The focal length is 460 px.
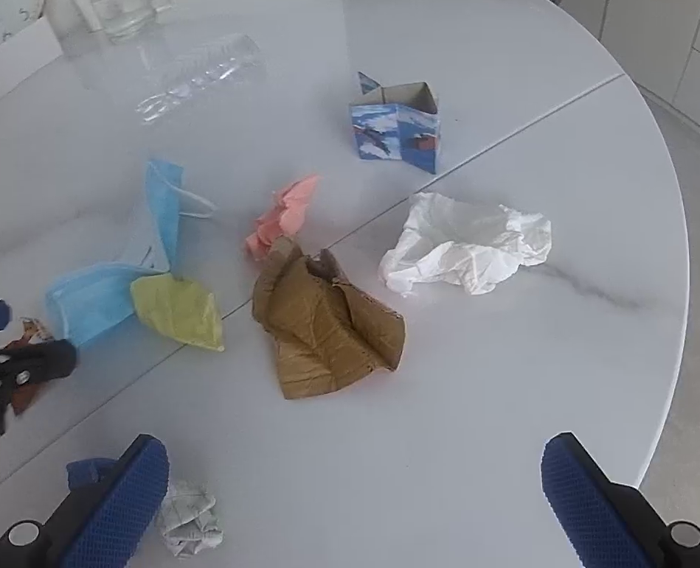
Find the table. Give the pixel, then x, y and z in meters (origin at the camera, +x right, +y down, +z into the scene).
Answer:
(502,453), at (0.075, 0.082, 0.203)

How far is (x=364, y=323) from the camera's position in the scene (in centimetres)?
21.6

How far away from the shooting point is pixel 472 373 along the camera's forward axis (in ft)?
0.75

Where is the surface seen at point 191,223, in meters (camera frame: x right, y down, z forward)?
(-0.113, -0.044, 0.310)

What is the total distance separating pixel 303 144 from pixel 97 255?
0.589ft

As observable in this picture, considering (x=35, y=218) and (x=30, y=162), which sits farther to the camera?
(x=30, y=162)

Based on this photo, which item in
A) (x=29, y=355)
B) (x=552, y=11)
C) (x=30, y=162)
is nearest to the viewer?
(x=29, y=355)

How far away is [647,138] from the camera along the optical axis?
0.32m

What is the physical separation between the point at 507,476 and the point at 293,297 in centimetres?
14.1

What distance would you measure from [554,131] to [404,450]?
0.888 ft

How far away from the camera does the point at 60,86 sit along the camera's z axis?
506 millimetres

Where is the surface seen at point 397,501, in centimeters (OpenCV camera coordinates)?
(2.2, 10.2, 19.7)

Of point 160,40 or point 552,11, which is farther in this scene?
point 160,40

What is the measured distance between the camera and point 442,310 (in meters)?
0.25

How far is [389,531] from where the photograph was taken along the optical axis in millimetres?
190

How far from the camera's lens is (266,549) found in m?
0.19

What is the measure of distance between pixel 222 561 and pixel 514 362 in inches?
7.19

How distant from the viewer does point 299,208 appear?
0.28 metres
